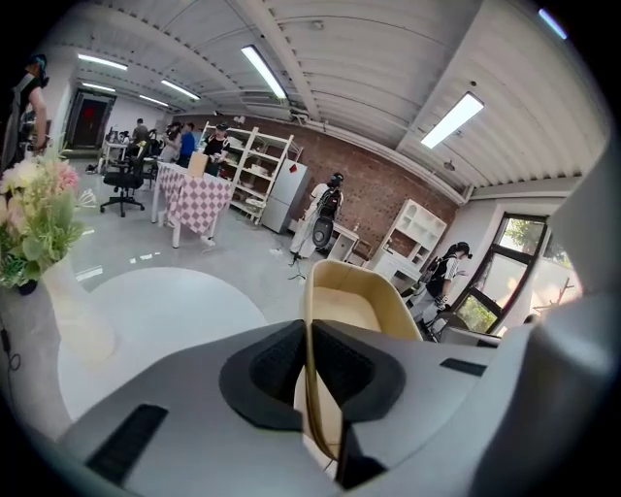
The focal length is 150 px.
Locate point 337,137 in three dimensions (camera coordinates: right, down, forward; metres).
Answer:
(0.682, -2.351, 2.570)

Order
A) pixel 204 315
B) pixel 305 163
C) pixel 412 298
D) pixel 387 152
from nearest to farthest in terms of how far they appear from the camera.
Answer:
pixel 204 315 < pixel 387 152 < pixel 412 298 < pixel 305 163

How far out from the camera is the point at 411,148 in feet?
6.826

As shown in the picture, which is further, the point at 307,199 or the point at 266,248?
the point at 307,199

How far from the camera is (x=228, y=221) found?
2.441 metres

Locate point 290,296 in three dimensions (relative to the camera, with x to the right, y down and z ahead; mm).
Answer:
(-146, 493, 1498)

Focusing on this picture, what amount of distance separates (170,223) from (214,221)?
0.543m

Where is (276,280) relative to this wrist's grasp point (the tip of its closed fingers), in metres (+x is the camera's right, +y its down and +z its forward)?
(-0.334, 0.293, 1.531)

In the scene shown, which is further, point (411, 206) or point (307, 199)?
point (307, 199)

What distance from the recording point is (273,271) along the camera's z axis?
176.0 centimetres

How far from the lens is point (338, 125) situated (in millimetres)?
2705

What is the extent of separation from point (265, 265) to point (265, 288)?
428mm

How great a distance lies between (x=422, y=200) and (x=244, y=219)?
3794 mm

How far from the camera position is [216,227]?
6.768 feet

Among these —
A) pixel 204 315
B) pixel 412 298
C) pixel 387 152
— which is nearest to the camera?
pixel 204 315

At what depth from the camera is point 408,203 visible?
2.381 meters

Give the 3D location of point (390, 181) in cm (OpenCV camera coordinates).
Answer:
(178.6, -143.3, 261.7)

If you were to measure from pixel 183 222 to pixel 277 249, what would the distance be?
138.9 centimetres

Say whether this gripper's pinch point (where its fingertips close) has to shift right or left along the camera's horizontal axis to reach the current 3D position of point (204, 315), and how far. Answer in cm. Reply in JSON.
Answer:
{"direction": "left", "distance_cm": 24.9}

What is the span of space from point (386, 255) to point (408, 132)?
206.2cm

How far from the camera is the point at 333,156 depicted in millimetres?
2815

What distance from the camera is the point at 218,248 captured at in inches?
64.99

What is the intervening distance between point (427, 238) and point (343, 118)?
2995 millimetres

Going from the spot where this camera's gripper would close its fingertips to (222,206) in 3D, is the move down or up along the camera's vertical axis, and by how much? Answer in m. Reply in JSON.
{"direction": "up", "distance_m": 0.563}

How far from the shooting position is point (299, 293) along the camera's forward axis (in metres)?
1.596

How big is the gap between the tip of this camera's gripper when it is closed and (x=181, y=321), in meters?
0.334

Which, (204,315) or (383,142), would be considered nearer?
(204,315)
